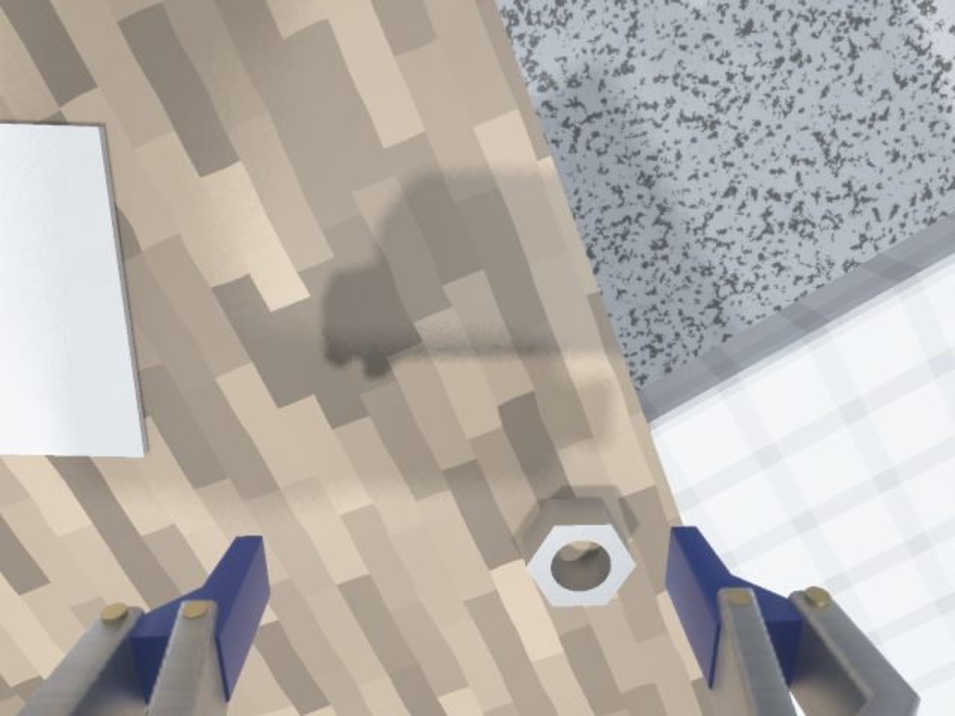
1. How deep is the point at <126, 491> relative to the fingertips, in the gripper's pointing direction in cm? Round it. Number only.
8
2. How deep is the nut relative to the fingertips, in the gripper's pointing direction in cm? Round it. Number only.
7
3. How deep is the point at <373, 32> relative to the fingertips, in the gripper's pointing direction in cm? Round it. Number only.
8
4. How deep is the point at <554, 388> relative to the fingertips, in the gripper's pointing direction in cm? Round it. Number only.
8
5. In the picture from the camera on the wrist, what's the up/down difference between the nut and the gripper's direction line in cm? Round it. Number only. Positive means down.
6
